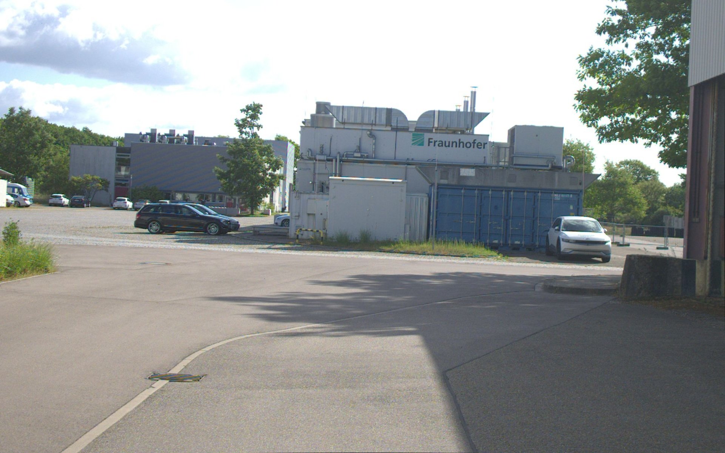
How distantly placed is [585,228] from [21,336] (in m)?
35.2

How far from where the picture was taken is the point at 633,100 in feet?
109

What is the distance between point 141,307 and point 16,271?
3.95m

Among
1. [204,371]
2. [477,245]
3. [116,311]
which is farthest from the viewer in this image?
[477,245]

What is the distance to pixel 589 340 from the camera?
614 inches

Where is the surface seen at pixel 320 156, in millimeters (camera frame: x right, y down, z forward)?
(-1820, -2950, 58824)

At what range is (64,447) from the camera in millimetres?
8430

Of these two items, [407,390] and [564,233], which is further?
[564,233]

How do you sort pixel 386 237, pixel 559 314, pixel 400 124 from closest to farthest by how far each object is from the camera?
pixel 559 314
pixel 386 237
pixel 400 124

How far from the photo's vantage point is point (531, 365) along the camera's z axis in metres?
12.9

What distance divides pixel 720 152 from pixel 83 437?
17.3m

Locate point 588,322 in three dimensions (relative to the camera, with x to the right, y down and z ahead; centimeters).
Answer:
(322, 141, 1823)

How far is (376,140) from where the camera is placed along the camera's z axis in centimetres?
5879

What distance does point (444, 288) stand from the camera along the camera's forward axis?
24740mm

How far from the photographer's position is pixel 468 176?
5238cm

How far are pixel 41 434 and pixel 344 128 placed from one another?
50.3 m

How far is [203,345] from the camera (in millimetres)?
14527

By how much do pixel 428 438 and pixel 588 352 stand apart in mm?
5701

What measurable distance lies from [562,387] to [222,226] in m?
50.1

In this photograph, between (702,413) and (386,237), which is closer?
(702,413)

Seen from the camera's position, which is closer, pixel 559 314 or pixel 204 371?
pixel 204 371

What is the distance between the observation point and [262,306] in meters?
19.7

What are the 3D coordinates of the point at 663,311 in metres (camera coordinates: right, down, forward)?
(4.81, 1.40, 20.50)
